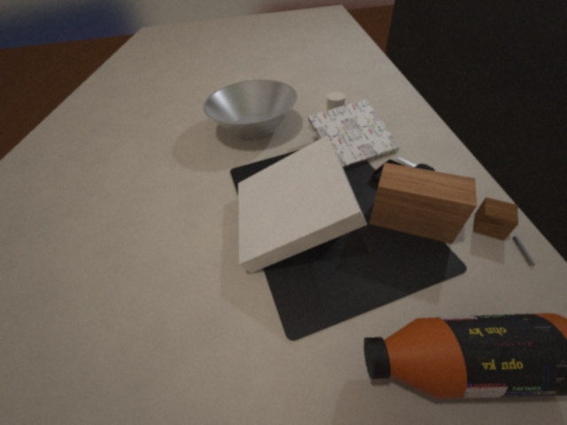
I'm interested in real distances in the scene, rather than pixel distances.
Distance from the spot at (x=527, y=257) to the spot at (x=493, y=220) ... 50 mm
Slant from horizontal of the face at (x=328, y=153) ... 24 degrees
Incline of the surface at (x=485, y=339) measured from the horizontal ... 6 degrees
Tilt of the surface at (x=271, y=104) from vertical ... 37 degrees
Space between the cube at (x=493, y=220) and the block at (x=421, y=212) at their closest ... 22 mm
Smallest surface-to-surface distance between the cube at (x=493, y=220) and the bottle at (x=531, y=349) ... 103 mm
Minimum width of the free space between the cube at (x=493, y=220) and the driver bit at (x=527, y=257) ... 8 mm
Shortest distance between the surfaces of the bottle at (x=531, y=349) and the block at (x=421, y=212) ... 95 mm
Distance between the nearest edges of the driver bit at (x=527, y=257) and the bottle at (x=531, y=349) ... 80 mm
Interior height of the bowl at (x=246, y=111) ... 49 mm
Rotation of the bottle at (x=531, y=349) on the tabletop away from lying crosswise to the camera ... 1 degree
